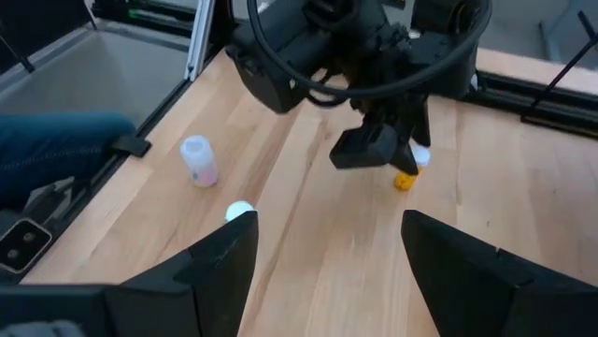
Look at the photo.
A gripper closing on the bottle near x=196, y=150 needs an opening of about 3 centimetres.
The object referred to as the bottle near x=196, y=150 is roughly 6 centimetres long.
